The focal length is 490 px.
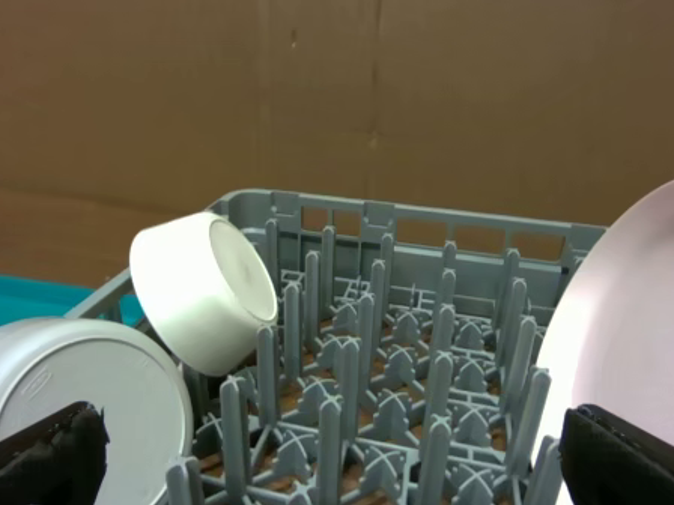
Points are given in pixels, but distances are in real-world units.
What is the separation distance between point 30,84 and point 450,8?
0.594m

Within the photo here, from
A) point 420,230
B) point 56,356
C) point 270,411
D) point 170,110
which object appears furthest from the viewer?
point 170,110

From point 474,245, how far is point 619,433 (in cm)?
41.9

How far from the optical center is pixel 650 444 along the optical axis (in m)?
0.074

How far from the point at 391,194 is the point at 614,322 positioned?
1.149 ft

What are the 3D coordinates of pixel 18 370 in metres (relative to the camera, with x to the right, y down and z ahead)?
(-0.122, 0.045, 0.184)

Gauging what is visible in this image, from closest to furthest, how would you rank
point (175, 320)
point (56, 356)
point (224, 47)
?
point (56, 356), point (175, 320), point (224, 47)

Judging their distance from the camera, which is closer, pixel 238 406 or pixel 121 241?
pixel 238 406

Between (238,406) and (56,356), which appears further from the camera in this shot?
(238,406)

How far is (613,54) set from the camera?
1.626ft

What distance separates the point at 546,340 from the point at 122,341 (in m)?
0.256

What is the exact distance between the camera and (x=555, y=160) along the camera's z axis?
1.798 feet

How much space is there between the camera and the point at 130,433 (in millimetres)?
209

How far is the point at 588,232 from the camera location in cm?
44.0

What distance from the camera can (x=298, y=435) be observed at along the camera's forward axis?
0.319 metres

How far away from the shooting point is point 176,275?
0.299 m

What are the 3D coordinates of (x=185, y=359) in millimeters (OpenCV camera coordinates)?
(-94, 67, 303)

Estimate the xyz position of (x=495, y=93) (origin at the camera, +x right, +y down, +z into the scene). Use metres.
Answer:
(0.175, -0.175, 0.539)

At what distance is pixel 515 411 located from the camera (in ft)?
1.105

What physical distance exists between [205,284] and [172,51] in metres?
0.444

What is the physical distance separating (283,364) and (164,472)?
0.558 ft

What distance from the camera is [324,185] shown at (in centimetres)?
63.6
